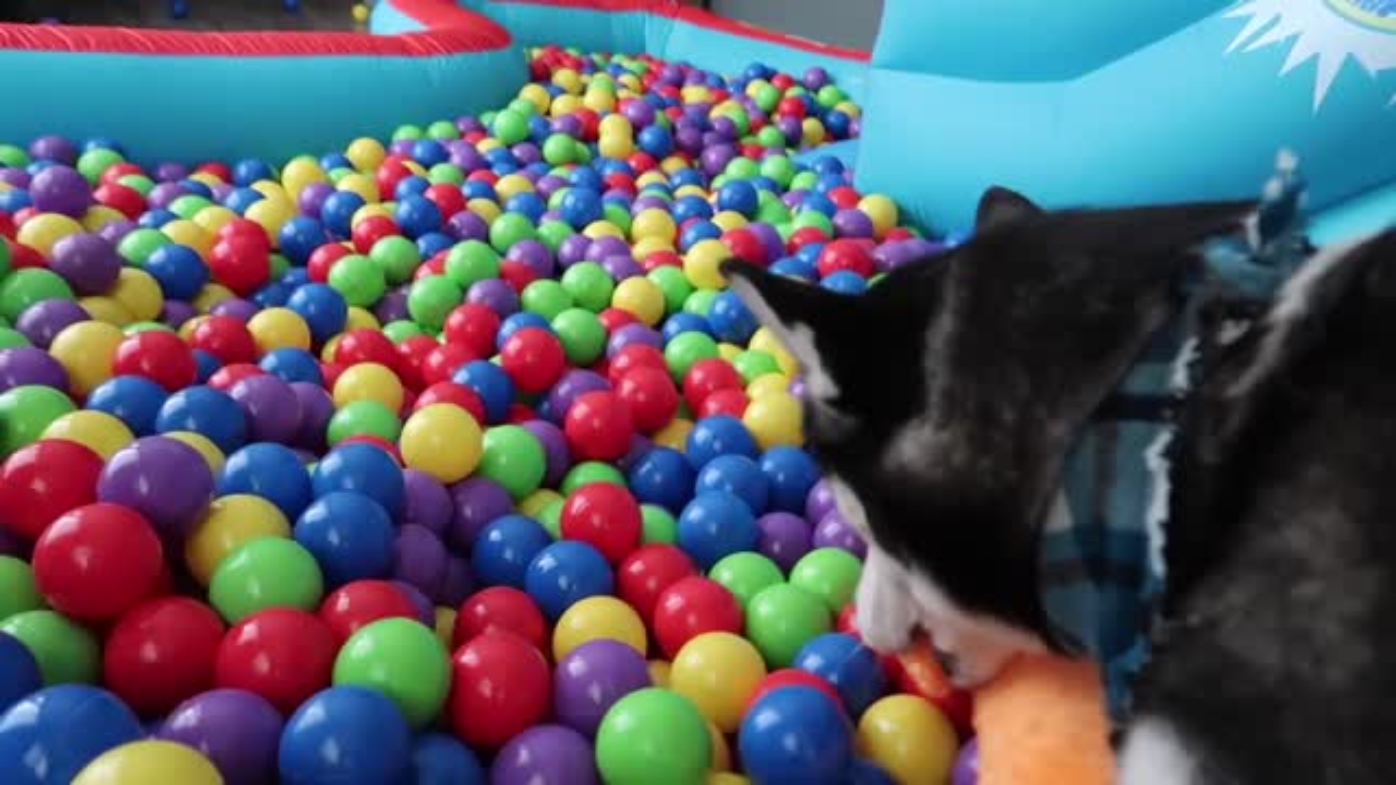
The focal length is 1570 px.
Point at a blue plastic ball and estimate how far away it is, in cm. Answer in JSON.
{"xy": [347, 537], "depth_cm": 83.1}
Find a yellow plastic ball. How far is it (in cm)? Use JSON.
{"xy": [230, 530], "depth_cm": 82.4}
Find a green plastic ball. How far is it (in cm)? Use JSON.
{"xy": [267, 578], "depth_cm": 79.3}
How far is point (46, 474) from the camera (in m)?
0.809
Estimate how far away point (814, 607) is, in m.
0.856
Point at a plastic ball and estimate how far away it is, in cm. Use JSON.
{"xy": [99, 561], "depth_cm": 75.8}
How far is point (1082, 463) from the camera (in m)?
0.543
